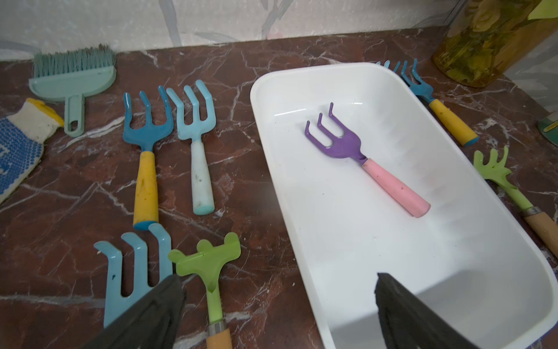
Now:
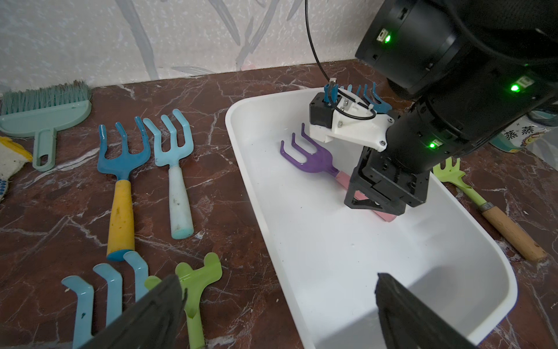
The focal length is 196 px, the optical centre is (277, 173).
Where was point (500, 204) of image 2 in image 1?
[548, 210]
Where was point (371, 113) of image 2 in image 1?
moved
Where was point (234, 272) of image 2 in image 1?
[252, 252]
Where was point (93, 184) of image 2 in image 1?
[119, 153]
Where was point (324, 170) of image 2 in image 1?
[350, 156]
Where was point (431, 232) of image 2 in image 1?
[464, 233]
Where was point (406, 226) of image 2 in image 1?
[436, 224]
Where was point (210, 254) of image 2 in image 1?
[230, 234]
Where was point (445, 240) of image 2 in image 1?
[479, 244]
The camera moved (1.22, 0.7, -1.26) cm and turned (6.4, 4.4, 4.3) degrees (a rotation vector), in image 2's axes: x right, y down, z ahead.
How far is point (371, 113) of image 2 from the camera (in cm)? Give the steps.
Same point in image 1: it moved, so can't triangulate
Depth by eye ≈ 22.2 cm
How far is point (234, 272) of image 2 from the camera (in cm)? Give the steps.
Same point in image 1: (252, 252)
Lens distortion: small, but non-square pixels can throw off triangulation
Depth by eye ≈ 23.9 cm
